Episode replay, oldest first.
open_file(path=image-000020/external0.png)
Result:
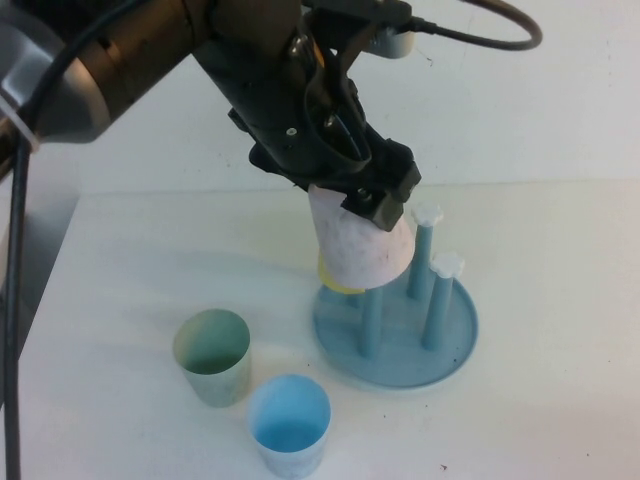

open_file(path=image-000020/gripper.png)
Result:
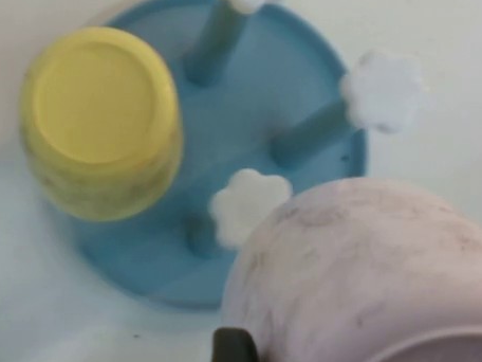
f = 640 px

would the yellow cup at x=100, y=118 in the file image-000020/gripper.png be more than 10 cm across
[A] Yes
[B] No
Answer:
B
